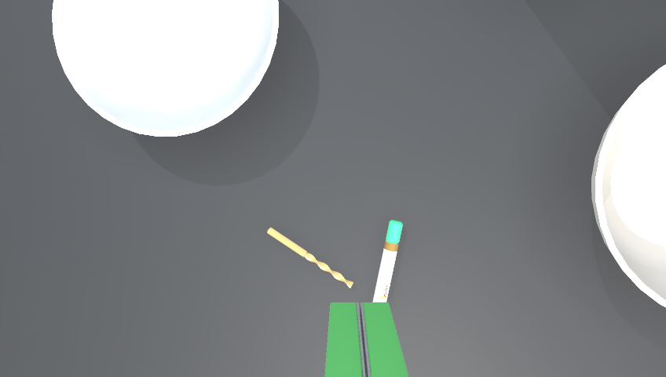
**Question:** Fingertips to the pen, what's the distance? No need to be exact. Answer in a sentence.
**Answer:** I'd put it at 0.07m.

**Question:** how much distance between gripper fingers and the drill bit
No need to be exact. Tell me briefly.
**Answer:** Approximately 0.08m.

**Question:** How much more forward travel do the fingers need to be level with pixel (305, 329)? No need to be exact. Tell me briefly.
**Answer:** 0.05m more.

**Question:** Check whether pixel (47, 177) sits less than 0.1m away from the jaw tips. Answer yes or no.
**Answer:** no

